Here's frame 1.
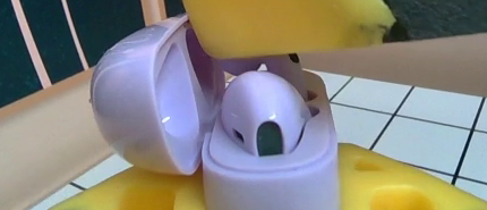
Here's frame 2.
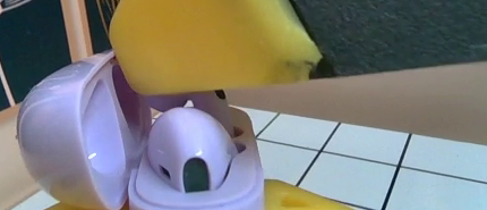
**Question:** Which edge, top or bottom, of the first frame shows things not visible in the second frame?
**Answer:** bottom

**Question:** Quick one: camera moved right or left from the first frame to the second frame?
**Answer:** right

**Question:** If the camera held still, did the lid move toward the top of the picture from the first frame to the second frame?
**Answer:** no

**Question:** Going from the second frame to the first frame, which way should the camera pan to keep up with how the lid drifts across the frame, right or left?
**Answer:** right

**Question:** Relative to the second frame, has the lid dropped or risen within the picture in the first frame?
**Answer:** risen

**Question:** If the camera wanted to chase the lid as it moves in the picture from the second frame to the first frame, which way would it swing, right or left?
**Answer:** right

